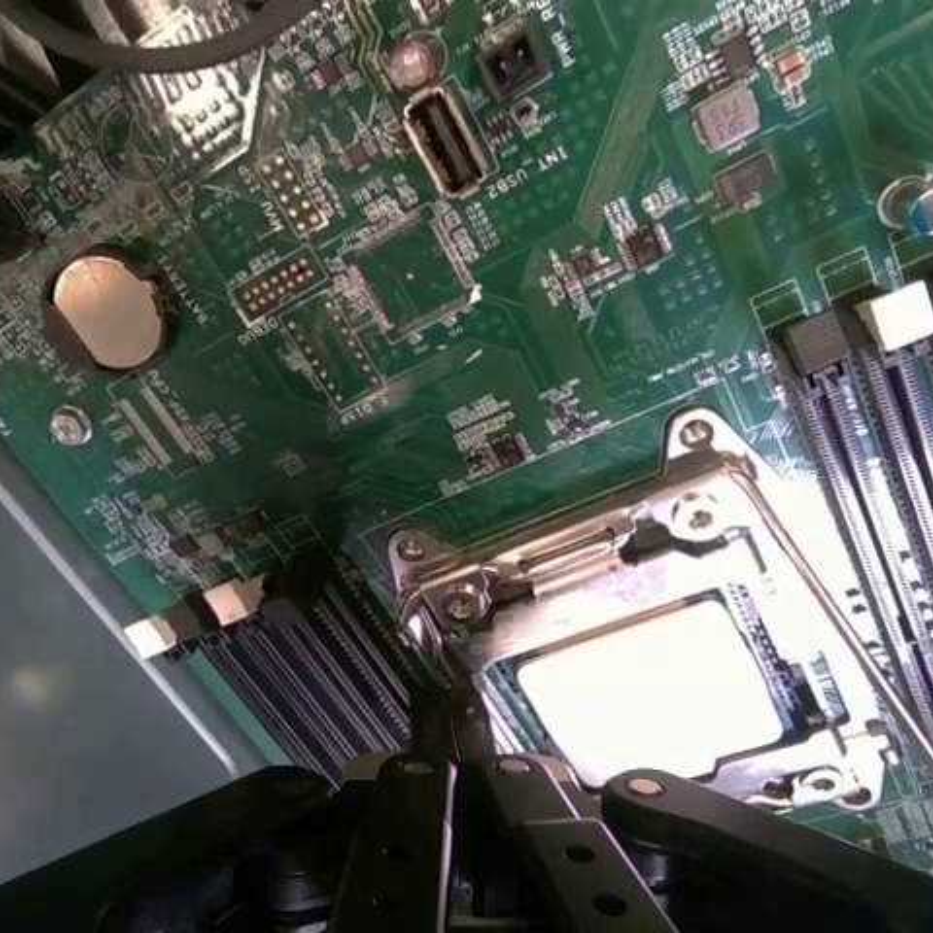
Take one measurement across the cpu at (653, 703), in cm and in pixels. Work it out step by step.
Physical size ≈ 4.2 cm
Edges: (552, 738), (756, 669)
Size in the image = √((756 - 552)² + (738 - 669)²) = 215 px
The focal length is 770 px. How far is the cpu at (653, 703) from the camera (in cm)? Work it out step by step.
Depth = focal length × physical size / size in the image = 770 × 4.2 / 215 = 15.0 cm
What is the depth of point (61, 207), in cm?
12.9
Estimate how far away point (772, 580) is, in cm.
13.6
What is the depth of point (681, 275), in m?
0.119
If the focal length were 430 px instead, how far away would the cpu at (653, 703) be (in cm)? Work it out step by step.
Depth = focal length × physical size / size in the image = 430 × 4.2 / 215 = 8.4 cm
